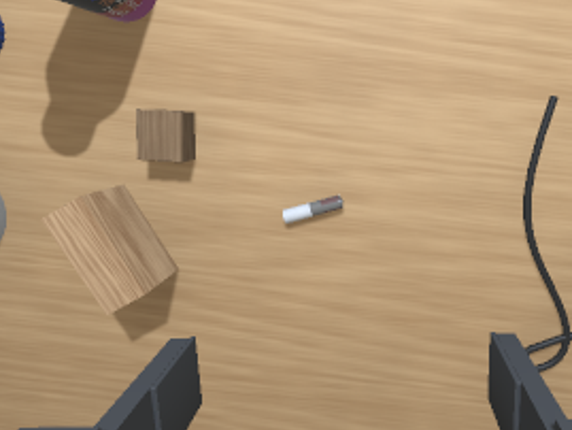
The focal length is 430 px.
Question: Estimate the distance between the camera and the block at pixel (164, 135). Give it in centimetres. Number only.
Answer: 31.5

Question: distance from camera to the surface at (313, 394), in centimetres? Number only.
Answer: 36.4

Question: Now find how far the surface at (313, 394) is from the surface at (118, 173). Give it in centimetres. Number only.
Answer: 23.2

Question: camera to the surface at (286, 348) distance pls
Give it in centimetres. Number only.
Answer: 36.0

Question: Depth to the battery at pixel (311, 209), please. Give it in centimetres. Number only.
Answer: 31.7

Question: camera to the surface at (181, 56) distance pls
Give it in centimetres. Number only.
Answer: 32.3

